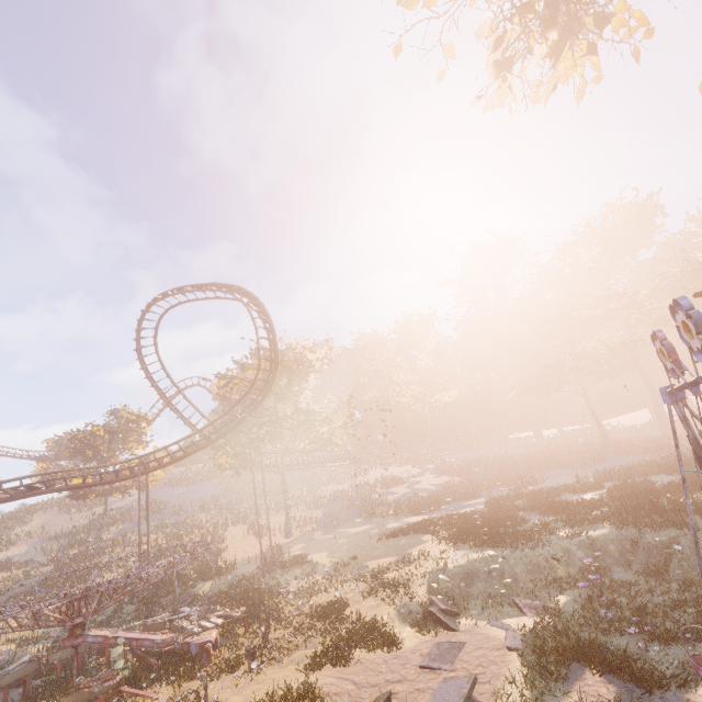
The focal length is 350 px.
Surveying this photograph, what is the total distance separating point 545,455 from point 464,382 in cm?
1668

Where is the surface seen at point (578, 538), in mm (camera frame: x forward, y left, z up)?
(16078, -10426, -8567)

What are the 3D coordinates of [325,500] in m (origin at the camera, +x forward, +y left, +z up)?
(46.16, 3.39, -19.69)

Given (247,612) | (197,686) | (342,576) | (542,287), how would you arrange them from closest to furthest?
1. (197,686)
2. (247,612)
3. (342,576)
4. (542,287)

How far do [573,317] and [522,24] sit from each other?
44.1 metres

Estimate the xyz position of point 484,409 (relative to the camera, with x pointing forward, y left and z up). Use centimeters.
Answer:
(6656, -2527, -1113)

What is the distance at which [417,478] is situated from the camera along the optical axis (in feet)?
164

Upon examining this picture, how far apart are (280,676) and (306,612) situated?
5929 mm

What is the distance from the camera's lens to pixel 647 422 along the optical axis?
69188mm

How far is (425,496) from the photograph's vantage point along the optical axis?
129 ft

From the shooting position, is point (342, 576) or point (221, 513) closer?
point (342, 576)

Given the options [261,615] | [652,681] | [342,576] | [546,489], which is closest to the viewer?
[652,681]

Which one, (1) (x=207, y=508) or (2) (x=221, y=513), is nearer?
(2) (x=221, y=513)

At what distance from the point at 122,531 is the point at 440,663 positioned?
46.4 m

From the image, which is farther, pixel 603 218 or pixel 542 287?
pixel 542 287

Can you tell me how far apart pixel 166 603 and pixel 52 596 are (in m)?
14.5

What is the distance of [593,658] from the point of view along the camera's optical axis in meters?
9.13

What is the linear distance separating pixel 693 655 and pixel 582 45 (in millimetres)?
22320

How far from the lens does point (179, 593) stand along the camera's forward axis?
934 inches

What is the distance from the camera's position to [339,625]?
13945 mm

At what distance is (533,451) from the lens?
53.7m

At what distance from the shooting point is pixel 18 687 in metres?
15.8

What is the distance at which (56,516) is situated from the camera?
54906mm
